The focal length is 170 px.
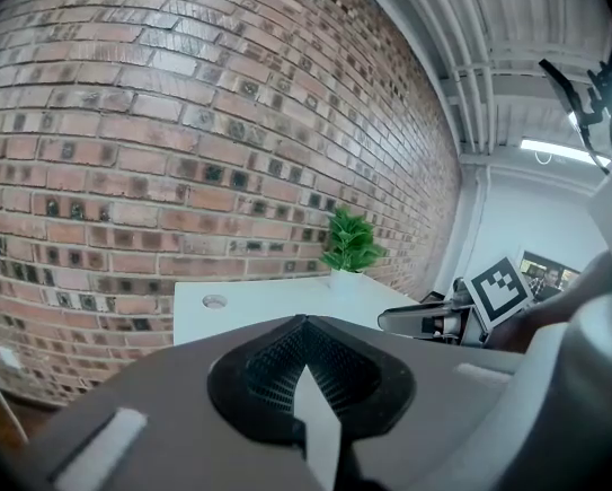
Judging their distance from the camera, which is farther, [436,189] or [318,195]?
[436,189]

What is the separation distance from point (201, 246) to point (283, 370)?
406 millimetres

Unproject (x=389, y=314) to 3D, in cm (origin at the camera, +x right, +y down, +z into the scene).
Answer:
(11.4, 9.6, 21.3)

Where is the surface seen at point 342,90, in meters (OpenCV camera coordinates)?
(0.134, -0.560, 0.476)

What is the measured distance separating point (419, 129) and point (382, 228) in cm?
78.2

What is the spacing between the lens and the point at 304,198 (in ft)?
1.755

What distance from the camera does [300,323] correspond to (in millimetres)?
103

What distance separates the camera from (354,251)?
540mm

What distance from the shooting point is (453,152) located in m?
1.639

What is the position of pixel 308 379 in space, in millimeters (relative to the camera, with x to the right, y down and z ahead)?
(4, 216, 235)

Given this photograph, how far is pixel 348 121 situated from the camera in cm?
53.7

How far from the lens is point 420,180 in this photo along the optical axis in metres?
1.068

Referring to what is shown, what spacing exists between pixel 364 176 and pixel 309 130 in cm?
32.9

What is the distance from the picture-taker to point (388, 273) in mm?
1131

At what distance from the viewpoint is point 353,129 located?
562 mm

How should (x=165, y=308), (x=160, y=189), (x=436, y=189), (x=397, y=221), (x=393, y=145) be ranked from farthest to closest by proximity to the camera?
(x=436, y=189) > (x=397, y=221) > (x=393, y=145) > (x=165, y=308) > (x=160, y=189)

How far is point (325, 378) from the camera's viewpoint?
0.290ft

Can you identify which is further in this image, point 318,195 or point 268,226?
point 318,195

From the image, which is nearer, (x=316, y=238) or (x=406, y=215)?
(x=316, y=238)

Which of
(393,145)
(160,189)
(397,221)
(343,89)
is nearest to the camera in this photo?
(160,189)

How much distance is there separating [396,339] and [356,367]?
2.7cm

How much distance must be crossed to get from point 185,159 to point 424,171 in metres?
1.449

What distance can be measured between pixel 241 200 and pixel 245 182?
0.158ft
